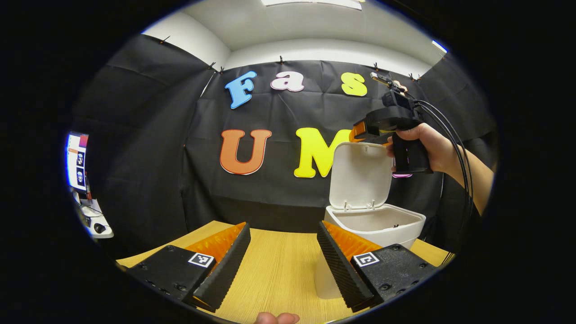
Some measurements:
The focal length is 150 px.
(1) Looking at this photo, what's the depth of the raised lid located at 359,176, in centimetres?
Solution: 32.7 centimetres or so.
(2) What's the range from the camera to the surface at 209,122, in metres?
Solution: 0.721 metres or so.
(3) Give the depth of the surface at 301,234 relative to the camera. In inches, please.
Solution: The camera is 25.0 inches from the surface at 301,234.
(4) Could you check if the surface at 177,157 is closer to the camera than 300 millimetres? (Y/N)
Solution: N
